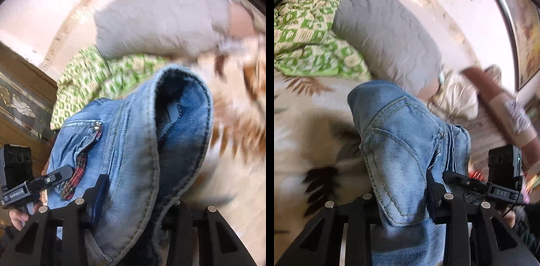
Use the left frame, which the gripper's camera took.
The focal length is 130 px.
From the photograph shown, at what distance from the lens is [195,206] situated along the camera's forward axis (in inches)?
4.86

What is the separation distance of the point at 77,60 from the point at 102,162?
0.699 m

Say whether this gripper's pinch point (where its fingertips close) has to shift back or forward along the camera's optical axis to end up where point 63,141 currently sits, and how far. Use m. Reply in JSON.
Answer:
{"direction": "forward", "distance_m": 0.028}

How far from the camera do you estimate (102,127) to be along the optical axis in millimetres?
127

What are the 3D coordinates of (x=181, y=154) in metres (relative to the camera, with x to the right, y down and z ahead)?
(0.035, 0.015, 0.084)

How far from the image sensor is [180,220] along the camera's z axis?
0.186 ft

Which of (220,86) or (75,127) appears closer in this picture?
(75,127)

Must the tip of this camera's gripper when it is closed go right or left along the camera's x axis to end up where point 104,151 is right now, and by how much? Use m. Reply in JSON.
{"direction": "left", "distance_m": 0.020}

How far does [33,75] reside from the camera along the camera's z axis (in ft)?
2.773

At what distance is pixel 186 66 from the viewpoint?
0.302 meters

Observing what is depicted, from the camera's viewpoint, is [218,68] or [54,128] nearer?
[218,68]

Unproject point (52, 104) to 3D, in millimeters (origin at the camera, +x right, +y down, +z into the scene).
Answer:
(-759, -291, 1006)

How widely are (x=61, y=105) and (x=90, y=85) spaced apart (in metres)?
0.242

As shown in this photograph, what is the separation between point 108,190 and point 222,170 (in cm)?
14.1

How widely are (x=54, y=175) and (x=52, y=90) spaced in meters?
1.218

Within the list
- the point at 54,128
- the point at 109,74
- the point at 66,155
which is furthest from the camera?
the point at 54,128

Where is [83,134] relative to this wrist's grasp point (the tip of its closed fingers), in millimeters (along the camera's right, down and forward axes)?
(-51, -47, 12)

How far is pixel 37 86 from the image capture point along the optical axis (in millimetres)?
881

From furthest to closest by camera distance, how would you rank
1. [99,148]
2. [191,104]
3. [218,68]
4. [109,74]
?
1. [109,74]
2. [218,68]
3. [99,148]
4. [191,104]

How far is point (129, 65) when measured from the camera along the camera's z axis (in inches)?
16.91

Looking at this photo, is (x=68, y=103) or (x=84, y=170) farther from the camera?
(x=68, y=103)

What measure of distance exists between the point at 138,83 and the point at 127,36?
18.8cm

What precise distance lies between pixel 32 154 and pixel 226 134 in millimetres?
1186

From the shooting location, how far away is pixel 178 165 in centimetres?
8.3

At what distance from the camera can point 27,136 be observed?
2.580ft

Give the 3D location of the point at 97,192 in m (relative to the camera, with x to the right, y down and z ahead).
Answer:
(-0.027, 0.044, 0.084)

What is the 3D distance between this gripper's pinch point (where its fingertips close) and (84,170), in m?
0.049
